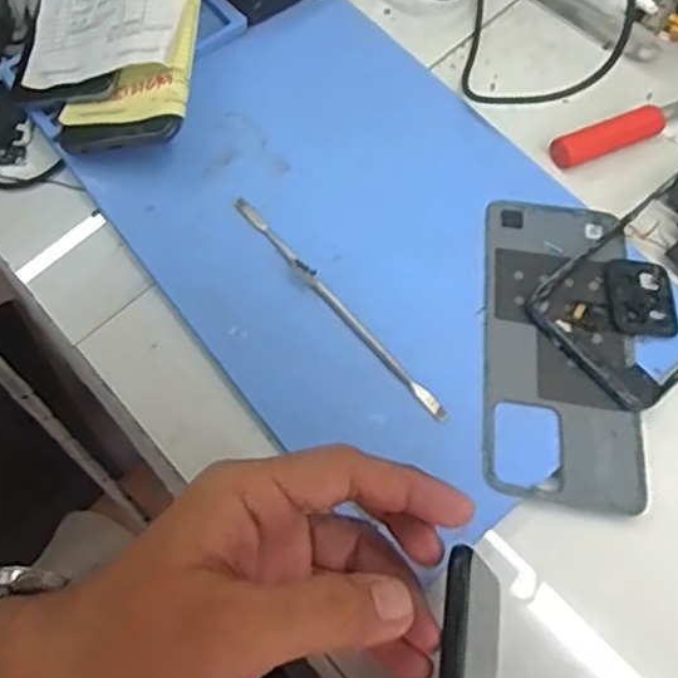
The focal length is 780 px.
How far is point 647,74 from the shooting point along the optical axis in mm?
507

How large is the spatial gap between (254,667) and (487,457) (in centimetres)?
17.9

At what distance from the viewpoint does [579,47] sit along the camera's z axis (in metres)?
0.522

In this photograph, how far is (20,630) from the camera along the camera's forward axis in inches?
11.26

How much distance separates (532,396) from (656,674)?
4.85 inches

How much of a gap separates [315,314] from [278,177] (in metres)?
0.090

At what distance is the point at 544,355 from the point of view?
42.6 centimetres

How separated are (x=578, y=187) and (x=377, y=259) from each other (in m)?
0.127

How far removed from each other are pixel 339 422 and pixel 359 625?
0.139m

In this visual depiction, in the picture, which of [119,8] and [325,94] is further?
[325,94]

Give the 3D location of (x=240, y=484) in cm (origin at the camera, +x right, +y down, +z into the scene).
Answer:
(-3.6, 5.0, 28.7)

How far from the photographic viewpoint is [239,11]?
47.7 centimetres

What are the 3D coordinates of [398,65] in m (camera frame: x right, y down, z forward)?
(0.039, -0.177, 0.498)

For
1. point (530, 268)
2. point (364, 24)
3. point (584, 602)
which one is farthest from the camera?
point (364, 24)

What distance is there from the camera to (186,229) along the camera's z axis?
0.430 meters

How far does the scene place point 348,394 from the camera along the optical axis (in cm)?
40.8

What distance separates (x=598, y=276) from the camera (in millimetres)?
445

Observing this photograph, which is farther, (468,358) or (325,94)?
(325,94)

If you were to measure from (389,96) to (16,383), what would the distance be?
0.977 feet

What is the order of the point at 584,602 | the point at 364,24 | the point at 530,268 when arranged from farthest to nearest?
the point at 364,24 → the point at 530,268 → the point at 584,602

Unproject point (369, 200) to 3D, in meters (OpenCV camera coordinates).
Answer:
(0.017, -0.082, 0.458)

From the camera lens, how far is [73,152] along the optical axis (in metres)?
0.426
